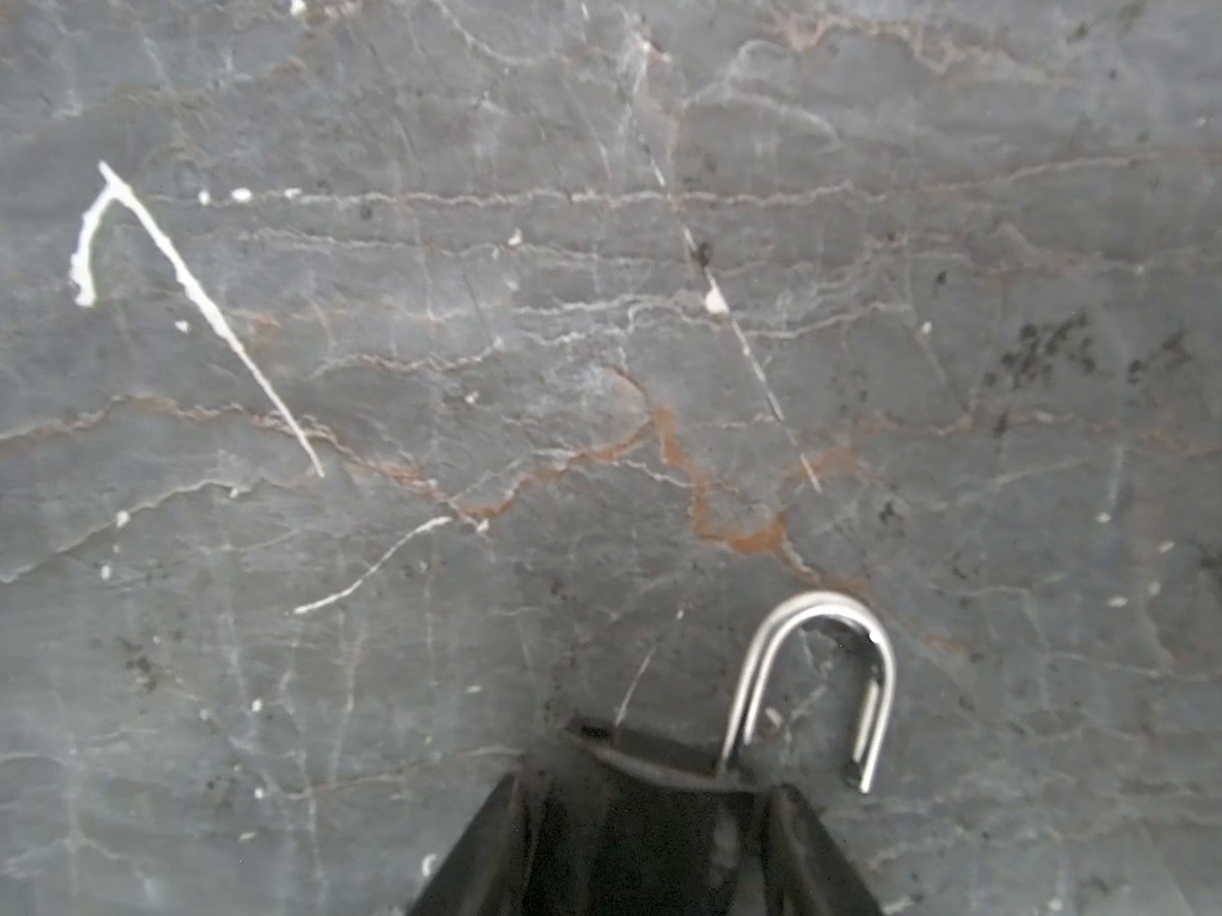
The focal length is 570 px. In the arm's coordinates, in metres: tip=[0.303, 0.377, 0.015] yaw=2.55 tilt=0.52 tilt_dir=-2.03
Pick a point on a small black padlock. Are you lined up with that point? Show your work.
Small black padlock: at (634, 883)
Where the gripper would land: (640, 809)
Error right in the image ≈ 0.000 m
Error up in the image ≈ -0.005 m
Image right, in the arm's axes = (cos(yaw), sin(yaw)) = (cos(2.55), sin(2.55)) = (-0.830, 0.558)
Image up, in the arm's axes = (-sin(yaw), cos(yaw)) = (-0.558, -0.830)
Move = error right · image right + error up · image up = 0.000 · (-0.830, 0.558) + (-0.005) · (-0.558, -0.830) = (0.003, 0.004) m
Goal = tip + move = (0.303, 0.377) + (0.003, 0.004) = (0.306, 0.381) m
Length of the move = √(0.003² + 0.004²) = 0.005 m
Lined up (within 0.02 m)? 0.005 < 0.02, so yes
